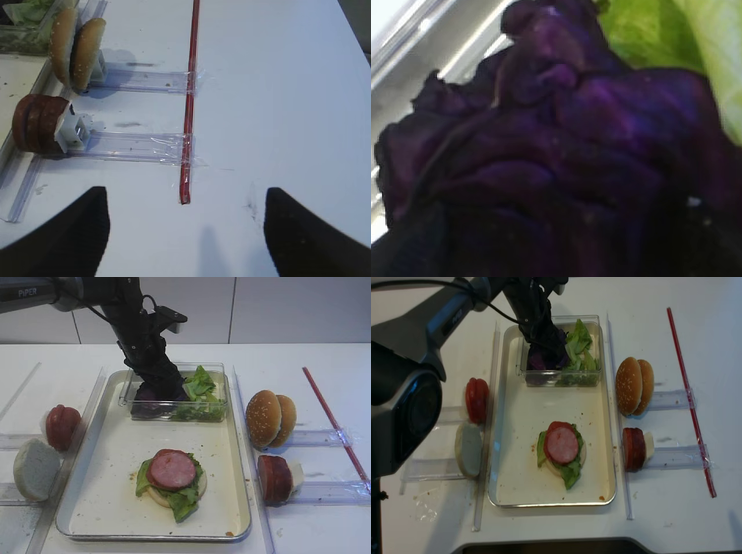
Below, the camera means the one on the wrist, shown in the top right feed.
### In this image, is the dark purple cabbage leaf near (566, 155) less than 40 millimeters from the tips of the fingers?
Yes.

